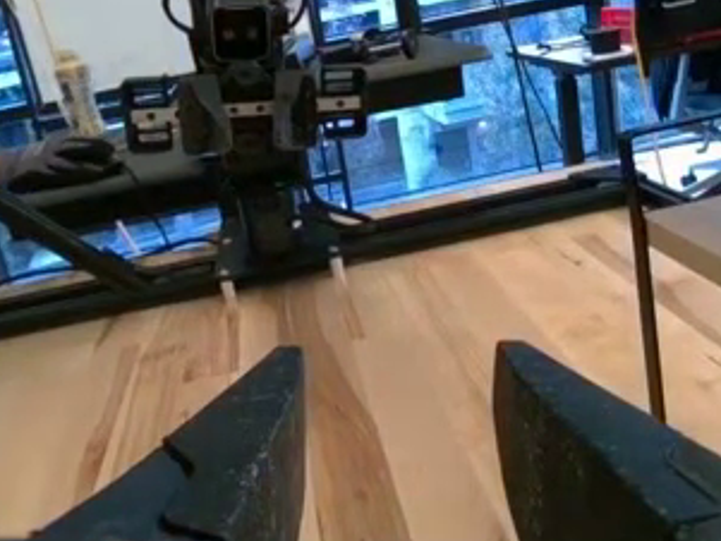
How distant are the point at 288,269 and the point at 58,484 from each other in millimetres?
328

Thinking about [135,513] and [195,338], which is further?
[195,338]

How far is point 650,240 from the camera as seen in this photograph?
31.7cm

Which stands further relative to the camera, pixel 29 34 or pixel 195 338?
pixel 29 34

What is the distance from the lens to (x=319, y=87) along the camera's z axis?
59.8 cm

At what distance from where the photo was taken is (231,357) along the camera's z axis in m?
0.62

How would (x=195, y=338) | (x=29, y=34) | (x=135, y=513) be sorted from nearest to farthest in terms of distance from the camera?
(x=135, y=513) → (x=195, y=338) → (x=29, y=34)

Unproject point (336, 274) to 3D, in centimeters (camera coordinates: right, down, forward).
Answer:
(-2.3, 0.3, 74.4)

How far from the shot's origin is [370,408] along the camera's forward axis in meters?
0.51

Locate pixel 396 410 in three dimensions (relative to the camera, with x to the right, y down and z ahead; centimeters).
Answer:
(2.2, 8.9, 50.1)

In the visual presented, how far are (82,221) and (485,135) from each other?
8.588 feet

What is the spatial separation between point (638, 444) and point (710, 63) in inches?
109.91

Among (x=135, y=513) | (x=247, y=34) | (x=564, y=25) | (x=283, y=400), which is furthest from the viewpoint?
(x=564, y=25)

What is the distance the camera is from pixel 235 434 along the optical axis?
7.6 cm

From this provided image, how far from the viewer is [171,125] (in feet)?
1.93

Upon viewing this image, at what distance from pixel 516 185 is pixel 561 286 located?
276mm

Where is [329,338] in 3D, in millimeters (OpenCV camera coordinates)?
(-25, 54, 619)

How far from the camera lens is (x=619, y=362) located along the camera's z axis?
50.9cm

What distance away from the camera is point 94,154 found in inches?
44.86

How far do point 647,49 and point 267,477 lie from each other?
2484mm

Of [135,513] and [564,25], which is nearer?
[135,513]

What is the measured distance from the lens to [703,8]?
2.32 metres

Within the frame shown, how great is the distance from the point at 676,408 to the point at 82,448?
0.38 meters
